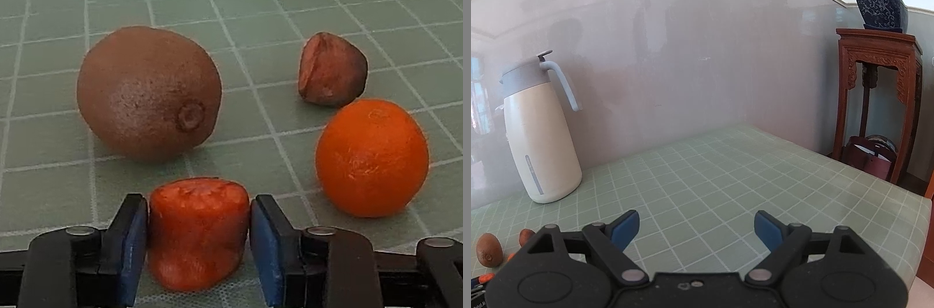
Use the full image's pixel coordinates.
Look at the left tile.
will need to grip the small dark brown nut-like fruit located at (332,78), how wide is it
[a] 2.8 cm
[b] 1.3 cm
a
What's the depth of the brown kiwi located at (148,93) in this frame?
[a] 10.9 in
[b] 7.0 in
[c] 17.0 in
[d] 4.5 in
b
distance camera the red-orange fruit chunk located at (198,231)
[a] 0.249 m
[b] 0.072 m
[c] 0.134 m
c
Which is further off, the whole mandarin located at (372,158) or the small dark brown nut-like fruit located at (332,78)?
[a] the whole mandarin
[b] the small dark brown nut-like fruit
b
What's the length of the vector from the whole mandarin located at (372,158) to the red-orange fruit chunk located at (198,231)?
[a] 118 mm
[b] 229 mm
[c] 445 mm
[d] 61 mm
d
